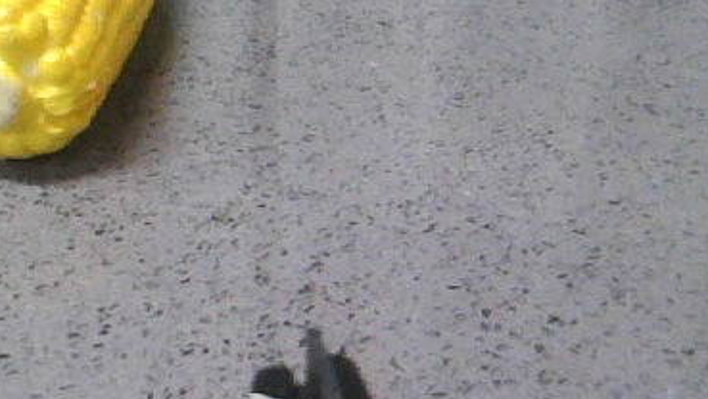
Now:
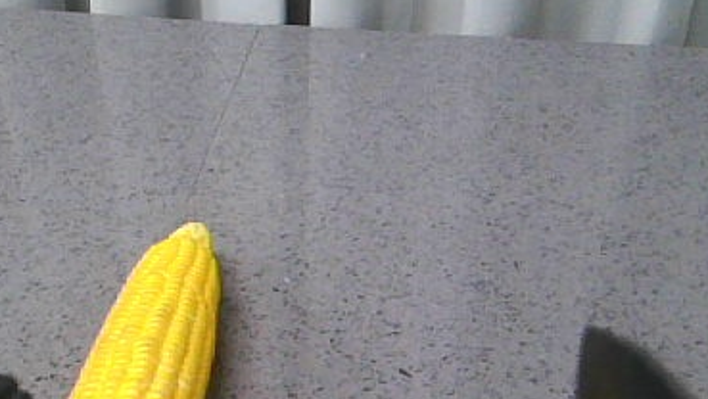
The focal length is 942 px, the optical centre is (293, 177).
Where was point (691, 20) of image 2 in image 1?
out of view
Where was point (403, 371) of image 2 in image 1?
[384, 22]
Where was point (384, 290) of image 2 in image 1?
out of view
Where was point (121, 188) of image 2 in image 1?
out of view
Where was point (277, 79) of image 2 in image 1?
out of view
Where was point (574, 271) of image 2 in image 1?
out of view
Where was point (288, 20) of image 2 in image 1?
out of view
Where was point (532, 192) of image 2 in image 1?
out of view
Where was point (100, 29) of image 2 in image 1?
out of view
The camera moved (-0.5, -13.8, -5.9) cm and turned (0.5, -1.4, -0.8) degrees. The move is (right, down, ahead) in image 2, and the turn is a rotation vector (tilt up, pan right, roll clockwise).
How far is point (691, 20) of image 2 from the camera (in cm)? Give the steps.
Same point in image 1: out of view, so can't triangulate
Depth: about 70.7 cm
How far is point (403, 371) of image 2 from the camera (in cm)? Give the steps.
Same point in image 1: (384, 22)
Lens distortion: small
Corrected for the turn = (384, 22) rotated by (-0.5, 1.4, 0.8) degrees = (409, 31)
Disparity in y = 31 - 371 = -340 px
Pixels from centre = 31 - 177 = -146 px
Depth = (focal length * move down - pixels from centre * move ahead) / disparity = (942 * (-13.8) - (-146) * (-5.9)) / (-340) = (-12999.6 - 861.4) / (-340) = -13861 / (-340) = 40.8 cm
